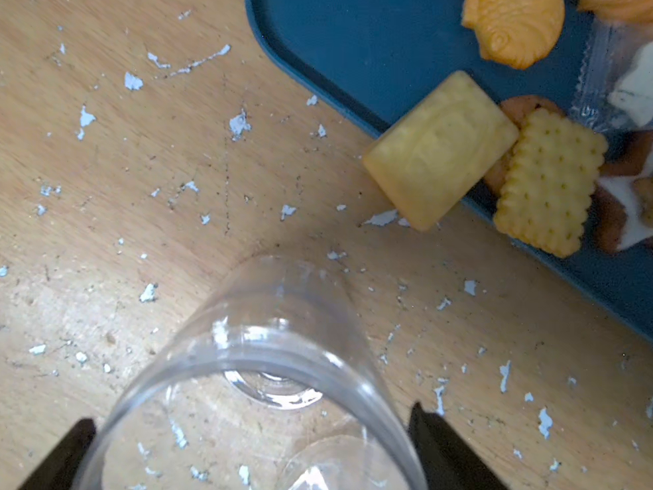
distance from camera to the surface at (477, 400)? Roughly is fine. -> 8 in
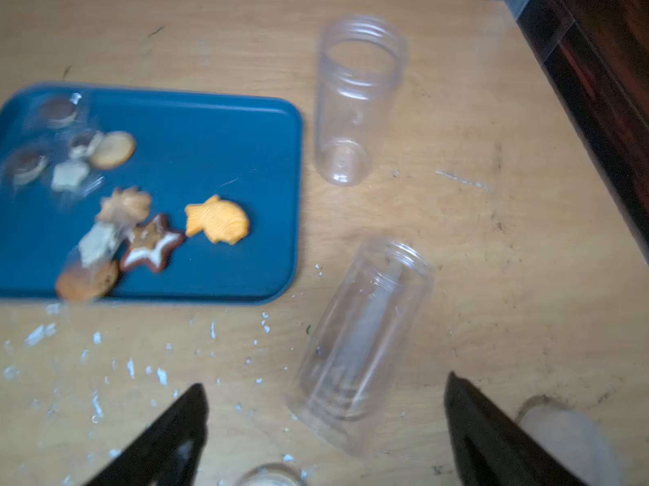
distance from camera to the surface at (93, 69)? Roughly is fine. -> 13 in
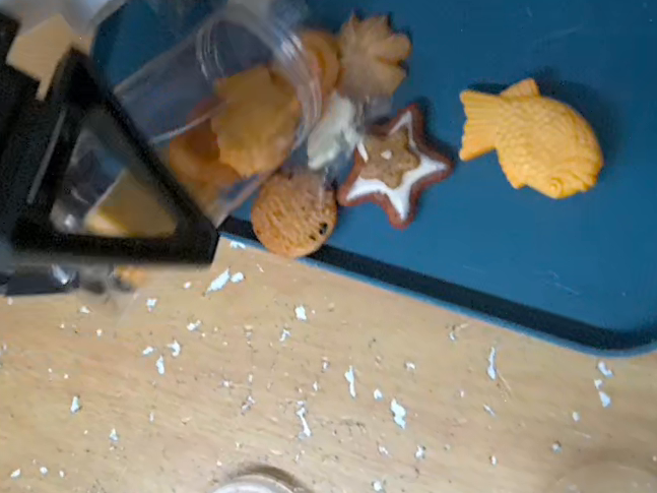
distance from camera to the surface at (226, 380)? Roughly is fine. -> 13 in
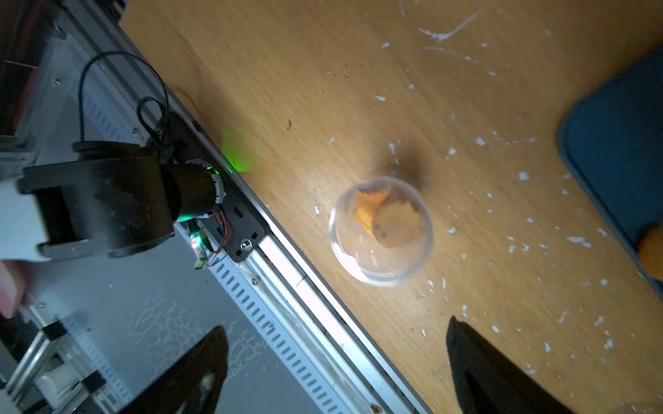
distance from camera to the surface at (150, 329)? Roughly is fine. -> 15 in
